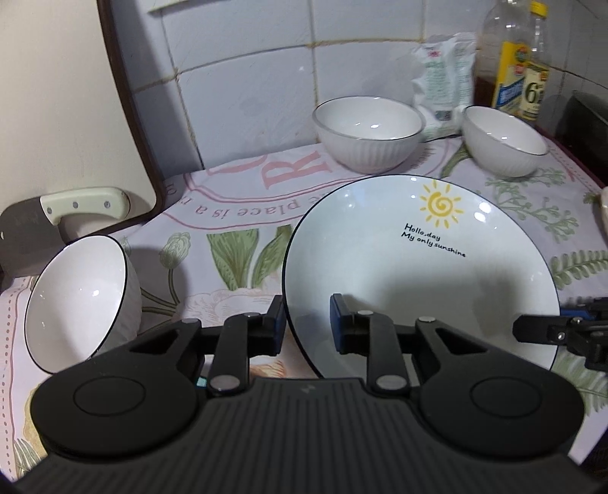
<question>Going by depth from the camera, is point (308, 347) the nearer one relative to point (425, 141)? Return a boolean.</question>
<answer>True</answer>
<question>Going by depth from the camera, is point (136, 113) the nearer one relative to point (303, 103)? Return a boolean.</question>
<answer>True</answer>
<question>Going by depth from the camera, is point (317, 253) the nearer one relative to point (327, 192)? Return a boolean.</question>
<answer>True</answer>
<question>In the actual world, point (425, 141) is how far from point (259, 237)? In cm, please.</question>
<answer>25.5</answer>
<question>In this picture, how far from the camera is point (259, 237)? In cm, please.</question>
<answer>24.6</answer>
